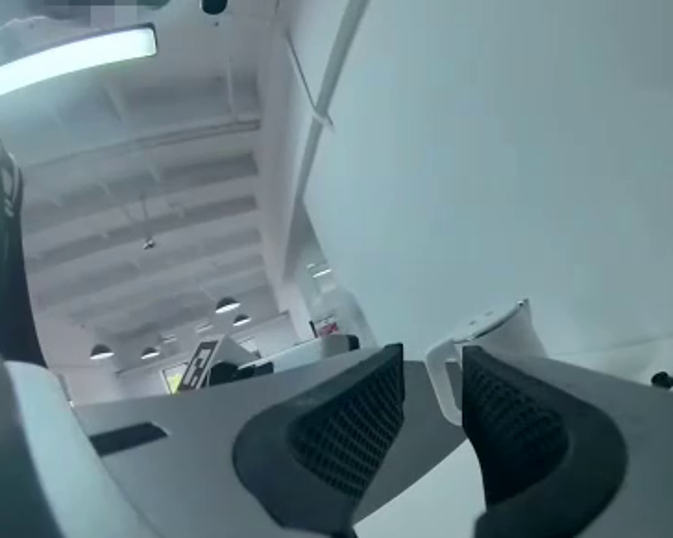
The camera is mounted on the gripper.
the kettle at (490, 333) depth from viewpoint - 374 millimetres.
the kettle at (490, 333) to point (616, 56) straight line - 521 millimetres.
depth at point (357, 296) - 1812 millimetres.
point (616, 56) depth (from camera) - 214 millimetres.
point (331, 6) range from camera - 885 millimetres.
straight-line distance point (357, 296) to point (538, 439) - 1759 millimetres.
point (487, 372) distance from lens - 84 millimetres.
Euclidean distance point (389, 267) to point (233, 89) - 2399 millimetres.
